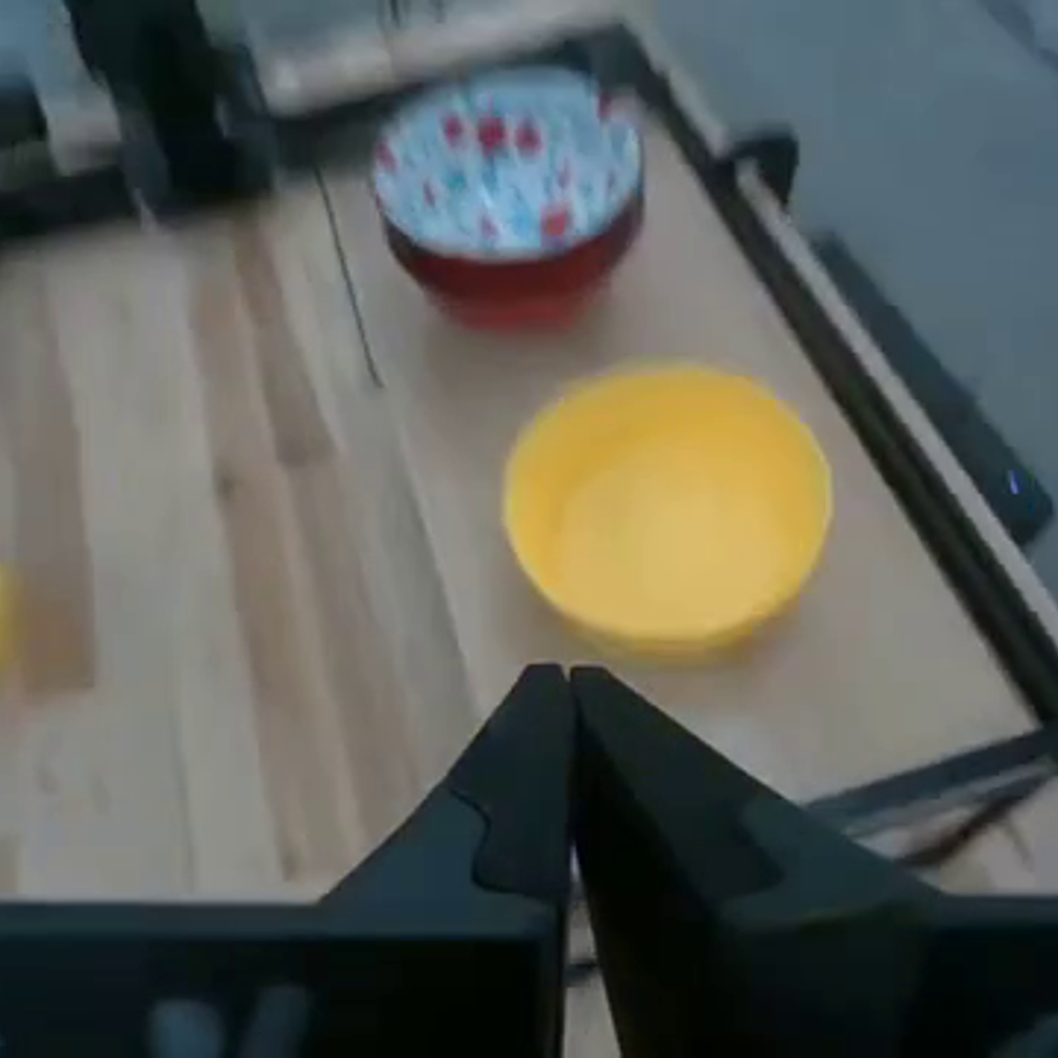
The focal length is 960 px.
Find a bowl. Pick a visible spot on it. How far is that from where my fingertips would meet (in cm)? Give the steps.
Where the fingertips would meet: at (566, 697), depth ≈ 10.9 cm
Bowl: at (506, 160), depth ≈ 46.2 cm
Ahead = object depth − fingertip depth = 46.2 − 10.9 = 35.3 cm
Right of the fingertips ≈ 0.5 cm
Down from the fingertips ≈ -20.0 cm
Total distance = √(ahead² + right² + down²) = √(35.3² + 0.5² + (-20.0)²) = 40.6 cm
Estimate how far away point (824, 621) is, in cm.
37.8
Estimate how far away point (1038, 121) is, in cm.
204.8
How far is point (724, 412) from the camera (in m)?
0.379
